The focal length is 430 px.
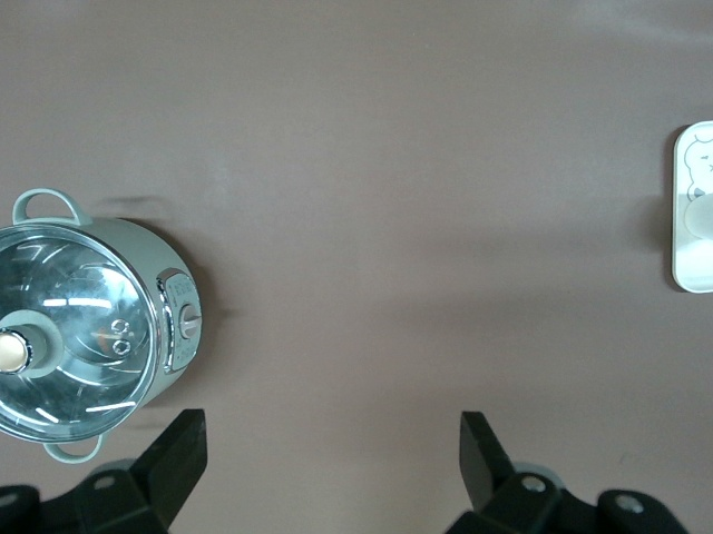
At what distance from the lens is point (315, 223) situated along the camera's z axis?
1.882 feet

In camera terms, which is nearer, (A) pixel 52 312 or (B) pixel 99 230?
(B) pixel 99 230

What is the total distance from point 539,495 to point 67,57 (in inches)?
27.42

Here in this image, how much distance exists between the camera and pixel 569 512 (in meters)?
0.10

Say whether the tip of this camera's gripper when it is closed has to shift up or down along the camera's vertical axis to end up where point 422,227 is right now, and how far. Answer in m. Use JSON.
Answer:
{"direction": "up", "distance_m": 0.121}

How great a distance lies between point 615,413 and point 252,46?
0.70 meters

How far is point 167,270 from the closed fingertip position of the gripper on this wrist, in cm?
40.6

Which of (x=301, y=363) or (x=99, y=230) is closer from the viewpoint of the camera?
(x=99, y=230)

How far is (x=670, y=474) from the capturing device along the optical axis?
2.012 ft

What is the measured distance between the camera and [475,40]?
0.54 metres

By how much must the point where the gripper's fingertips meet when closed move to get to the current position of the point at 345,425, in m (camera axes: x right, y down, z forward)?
(-0.010, 0.155, 0.444)

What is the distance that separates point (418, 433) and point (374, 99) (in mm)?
458

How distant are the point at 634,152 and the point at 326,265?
0.43m

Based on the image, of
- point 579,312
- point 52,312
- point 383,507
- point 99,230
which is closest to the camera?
point 99,230

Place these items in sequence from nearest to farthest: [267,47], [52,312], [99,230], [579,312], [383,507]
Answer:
[99,230] < [52,312] < [267,47] < [579,312] < [383,507]

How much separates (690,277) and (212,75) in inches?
26.90

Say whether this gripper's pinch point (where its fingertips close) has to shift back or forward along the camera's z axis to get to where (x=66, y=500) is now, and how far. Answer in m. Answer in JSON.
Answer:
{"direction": "back", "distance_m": 0.059}

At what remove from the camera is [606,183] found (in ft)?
1.85

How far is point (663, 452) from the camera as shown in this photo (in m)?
0.61

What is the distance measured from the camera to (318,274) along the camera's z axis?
582 millimetres

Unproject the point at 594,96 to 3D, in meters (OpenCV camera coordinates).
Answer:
(0.301, -0.226, 0.550)

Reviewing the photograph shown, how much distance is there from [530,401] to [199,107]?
0.60 meters

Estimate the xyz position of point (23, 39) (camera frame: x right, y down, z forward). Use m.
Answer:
(-0.428, -0.297, 0.548)

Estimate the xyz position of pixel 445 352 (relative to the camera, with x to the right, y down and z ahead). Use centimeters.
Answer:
(11.7, 11.1, 59.4)

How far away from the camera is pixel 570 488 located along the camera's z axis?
2.024 ft

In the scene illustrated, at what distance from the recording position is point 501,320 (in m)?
0.59

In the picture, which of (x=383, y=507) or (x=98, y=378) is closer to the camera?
(x=98, y=378)
